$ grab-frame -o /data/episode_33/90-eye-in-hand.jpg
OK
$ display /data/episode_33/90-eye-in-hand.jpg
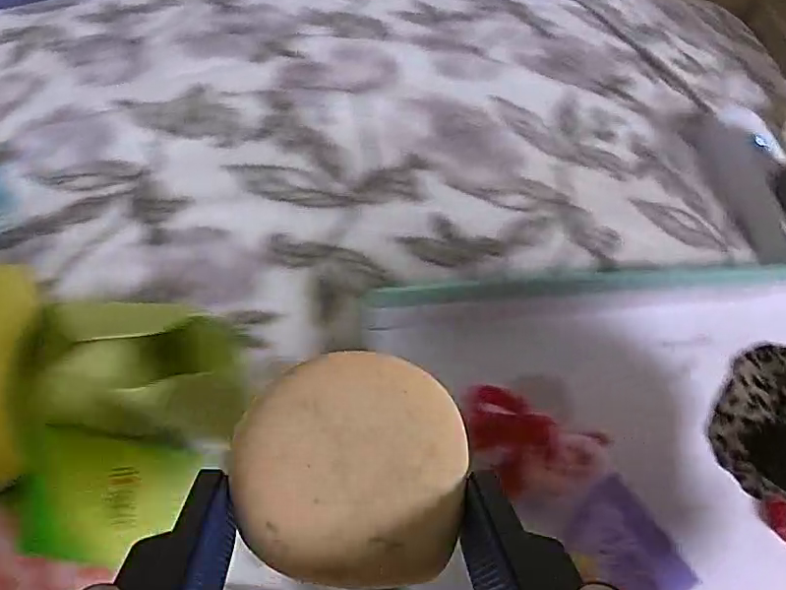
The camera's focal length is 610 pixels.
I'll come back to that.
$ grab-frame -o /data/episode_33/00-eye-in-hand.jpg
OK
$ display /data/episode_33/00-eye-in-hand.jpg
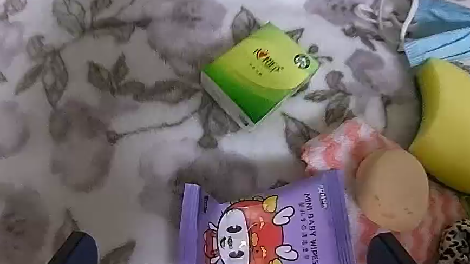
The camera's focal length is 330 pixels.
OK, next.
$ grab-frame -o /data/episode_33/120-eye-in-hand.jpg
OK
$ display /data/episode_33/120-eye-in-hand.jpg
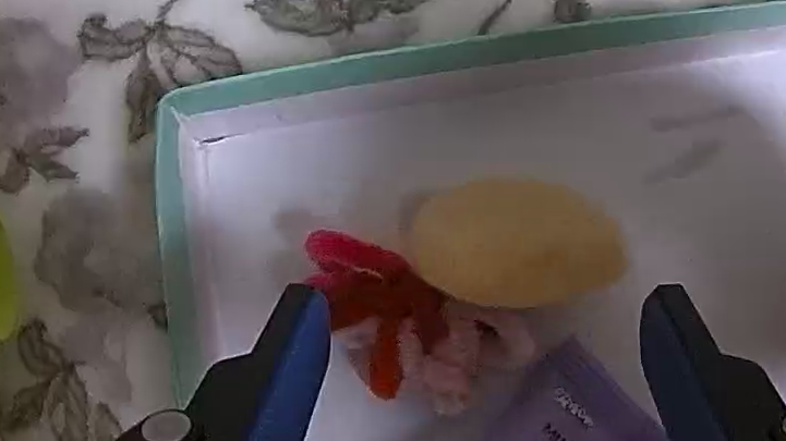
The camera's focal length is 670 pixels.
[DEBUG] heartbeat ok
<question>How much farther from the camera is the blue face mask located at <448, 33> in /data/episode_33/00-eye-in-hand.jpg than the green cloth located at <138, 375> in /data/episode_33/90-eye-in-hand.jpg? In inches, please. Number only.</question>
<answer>1.2</answer>
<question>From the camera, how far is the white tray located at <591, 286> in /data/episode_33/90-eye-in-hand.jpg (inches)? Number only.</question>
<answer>9.6</answer>
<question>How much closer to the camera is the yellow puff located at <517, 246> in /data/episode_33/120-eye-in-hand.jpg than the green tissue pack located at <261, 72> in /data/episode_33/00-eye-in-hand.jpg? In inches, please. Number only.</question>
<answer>1.8</answer>
